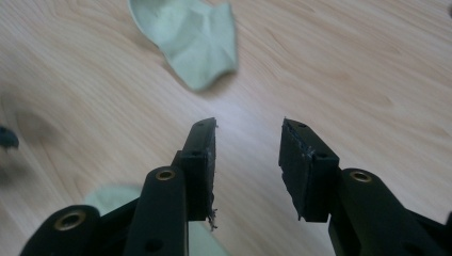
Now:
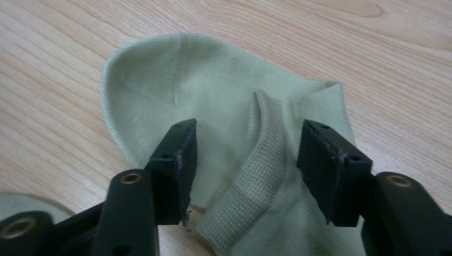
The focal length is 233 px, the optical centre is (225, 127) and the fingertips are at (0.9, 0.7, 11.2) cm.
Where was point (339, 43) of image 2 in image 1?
[359, 121]
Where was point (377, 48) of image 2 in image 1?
[385, 128]
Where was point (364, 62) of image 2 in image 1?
[374, 136]
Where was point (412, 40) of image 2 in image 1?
[408, 123]
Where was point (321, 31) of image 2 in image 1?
[347, 112]
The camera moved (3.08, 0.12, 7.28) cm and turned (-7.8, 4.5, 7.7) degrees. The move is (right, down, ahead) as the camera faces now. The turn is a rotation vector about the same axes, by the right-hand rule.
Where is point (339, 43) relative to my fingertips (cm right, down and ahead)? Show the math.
In image 1: (359, 121)
Lens distortion: small
Corrected for the turn = (359, 121) rotated by (7.8, -4.5, -7.7) degrees = (334, 74)
Shift in y = 74 - 43 = 31 px
Pixels from centre = 74 - 127 = -53 px
Depth = (focal length * move down - pixels from centre * move ahead) / shift = (233 * 0.12 - (-53) * 7.28) / 31 = (27.96 - (-385.84)) / 31 = 413.8 / 31 = 13.3 cm
Right of the camera = (x - centre x) * depth / focal length = (339 - 225) * 13.3 / 233 = 6.5 cm
Down from the camera = (y - centre y) * depth / focal length = (43 - 127) * 13.3 / 233 = -4.8 cm
Offset = (right, down, depth) - fingertips = (6.5, -4.8, 13.3) - (0.9, 0.7, 11.2) = (5.6, -5.5, 2.1) cm
If I closed now, would that point be between the fingertips? no
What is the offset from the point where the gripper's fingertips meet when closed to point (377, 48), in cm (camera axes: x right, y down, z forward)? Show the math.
In image 1: (385, 128)
Lens distortion: small
Corrected for the turn = (385, 128) rotated by (7.8, -4.5, -7.7) degrees = (358, 77)
Shift in y = 77 - 48 = 29 px
Pixels from centre = 77 - 127 = -50 px
Depth = (focal length * move down - pixels from centre * move ahead) / shift = (233 * 0.12 - (-50) * 7.28) / 29 = (27.96 - (-364)) / 29 = 391.96 / 29 = 13.5 cm
Right of the camera ≈ 8.9 cm
Down from the camera ≈ -4.7 cm
Offset = (right, down, depth) - fingertips = (8.9, -4.7, 13.5) - (0.9, 0.7, 11.2) = (8.0, -5.4, 2.3) cm
If I closed now, would that point be between the fingertips? no
